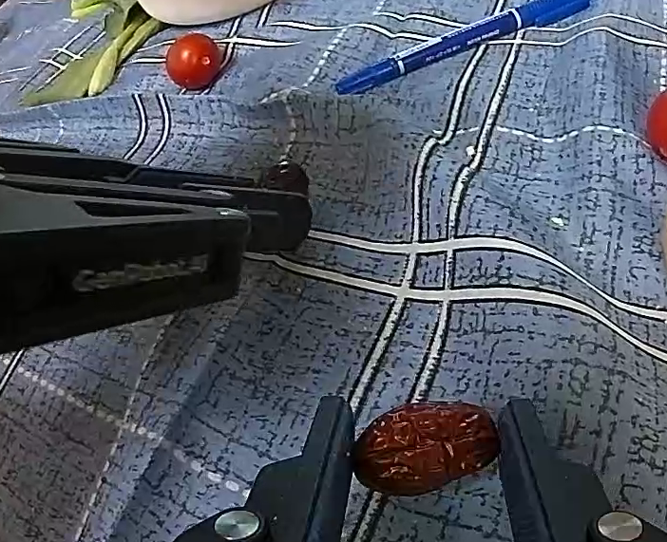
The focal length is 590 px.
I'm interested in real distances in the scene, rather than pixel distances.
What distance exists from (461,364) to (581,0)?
0.21 m

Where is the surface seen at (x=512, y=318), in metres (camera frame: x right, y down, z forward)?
(0.046, 0.012, 0.144)

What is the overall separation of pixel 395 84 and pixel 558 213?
10.5 centimetres

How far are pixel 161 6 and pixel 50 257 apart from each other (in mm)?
295

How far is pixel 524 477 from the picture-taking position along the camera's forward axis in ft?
0.30

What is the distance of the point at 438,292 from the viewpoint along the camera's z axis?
16.4cm

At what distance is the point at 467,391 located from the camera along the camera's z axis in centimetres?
14.3

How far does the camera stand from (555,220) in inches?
6.73

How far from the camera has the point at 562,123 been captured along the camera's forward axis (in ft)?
0.64

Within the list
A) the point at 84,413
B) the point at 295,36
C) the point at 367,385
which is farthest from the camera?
the point at 295,36

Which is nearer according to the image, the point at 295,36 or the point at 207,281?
the point at 207,281

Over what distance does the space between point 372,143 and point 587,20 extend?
0.413ft

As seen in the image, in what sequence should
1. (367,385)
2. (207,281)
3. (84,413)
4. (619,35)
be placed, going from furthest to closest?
(619,35) → (84,413) → (367,385) → (207,281)

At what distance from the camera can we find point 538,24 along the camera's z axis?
0.807 ft

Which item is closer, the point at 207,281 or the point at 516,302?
the point at 207,281

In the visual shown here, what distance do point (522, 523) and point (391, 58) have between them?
20.7cm

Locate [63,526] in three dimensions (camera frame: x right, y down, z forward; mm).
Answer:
(-84, 76, 151)

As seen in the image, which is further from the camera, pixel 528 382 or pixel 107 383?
pixel 107 383

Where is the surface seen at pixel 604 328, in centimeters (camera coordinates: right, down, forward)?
(6.5, 1.4, 13.0)

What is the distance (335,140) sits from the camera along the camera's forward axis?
221 millimetres

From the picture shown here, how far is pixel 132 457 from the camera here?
0.526 ft

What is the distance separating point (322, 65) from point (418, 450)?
0.640 feet

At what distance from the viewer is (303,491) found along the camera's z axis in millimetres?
91
